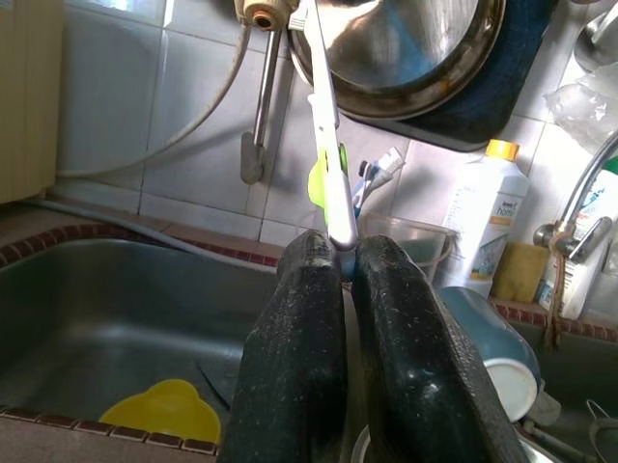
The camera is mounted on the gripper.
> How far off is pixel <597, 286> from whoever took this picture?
Somewhere near 57.0 centimetres.
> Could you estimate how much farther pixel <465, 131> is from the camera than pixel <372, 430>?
46.9 centimetres farther.
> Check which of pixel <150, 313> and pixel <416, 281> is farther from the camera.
The more distant is pixel <150, 313>.
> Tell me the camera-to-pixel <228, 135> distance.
Looks like 56.7 centimetres.
